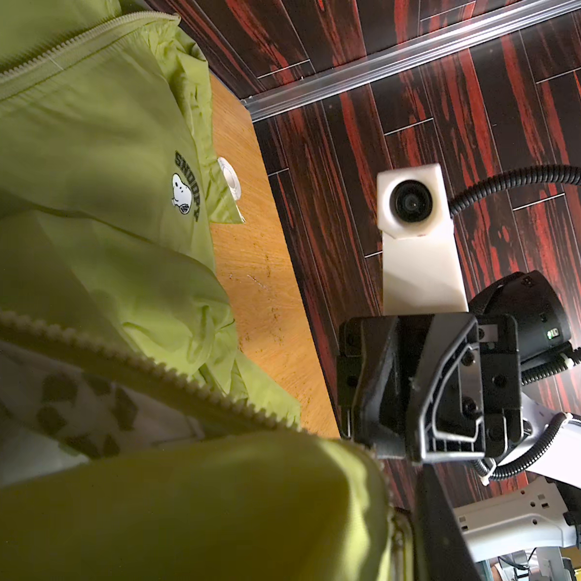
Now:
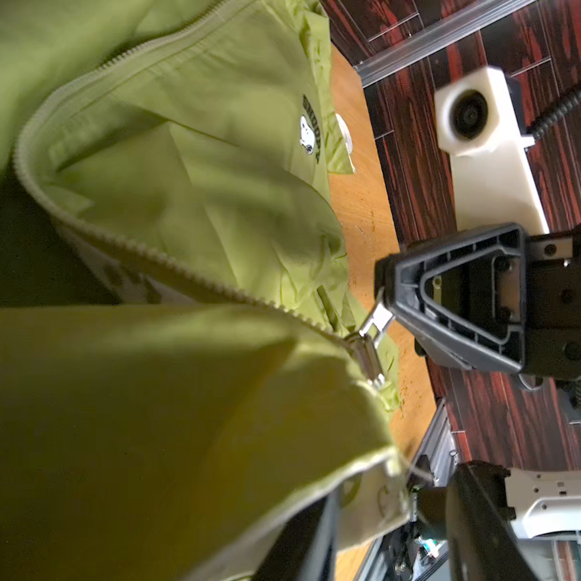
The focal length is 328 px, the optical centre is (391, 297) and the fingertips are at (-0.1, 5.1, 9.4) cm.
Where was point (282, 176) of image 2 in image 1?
[149, 250]
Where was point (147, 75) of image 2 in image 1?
out of view
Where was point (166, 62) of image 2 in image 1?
out of view
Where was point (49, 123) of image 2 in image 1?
out of view
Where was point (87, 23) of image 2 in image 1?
out of view
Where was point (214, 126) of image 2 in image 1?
[50, 196]
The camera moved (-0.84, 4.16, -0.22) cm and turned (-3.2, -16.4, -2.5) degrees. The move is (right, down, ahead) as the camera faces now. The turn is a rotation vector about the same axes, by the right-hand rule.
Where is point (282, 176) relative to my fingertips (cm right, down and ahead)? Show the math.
Match in image 1: (149, 250)
Lens distortion: small, but non-square pixels can throw off triangulation
Depth by eye ~ 26.5 cm
Right of the camera ~ -8.8 cm
Down from the camera ~ -9.2 cm
From the fingertips = (right, down, depth) - fingertips = (-8.8, -9.2, 26.5) - (-0.1, 5.1, 9.4) = (-8.7, -14.3, 17.1) cm
Would the fingertips close on that exact spot? no
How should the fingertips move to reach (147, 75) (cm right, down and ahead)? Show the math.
Match in image 1: out of view, so can't triangulate
Depth by eye ~ 19.0 cm
Right of the camera ~ -14.2 cm
Down from the camera ~ -12.1 cm
From the fingertips = (right, down, depth) - fingertips = (-14.2, -12.1, 19.0) - (-0.1, 5.1, 9.4) = (-14.1, -17.2, 9.6) cm
Would the fingertips close on that exact spot? no
